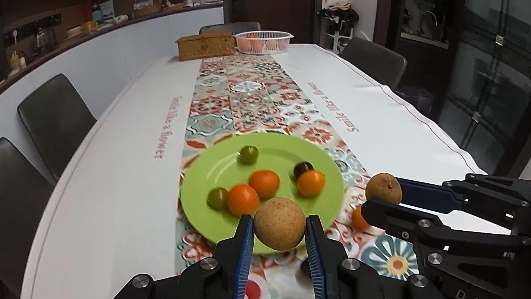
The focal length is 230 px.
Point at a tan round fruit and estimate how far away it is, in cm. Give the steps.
Pixel: (279, 224)
Endpoints: (279, 197), (279, 251)
Size in the image = 251 - 197 = 54 px
True size ≈ 2.8 cm
Depth = focal length × true size / size in the image = 230 × 2.8 / 54 = 11.9 cm
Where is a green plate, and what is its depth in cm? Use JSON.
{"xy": [204, 212], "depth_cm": 26.8}
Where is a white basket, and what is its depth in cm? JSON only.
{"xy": [263, 42], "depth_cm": 88.9}
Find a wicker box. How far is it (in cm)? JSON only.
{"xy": [205, 45], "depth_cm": 87.2}
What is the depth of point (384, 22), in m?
1.538
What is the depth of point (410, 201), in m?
0.145
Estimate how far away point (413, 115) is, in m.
0.526
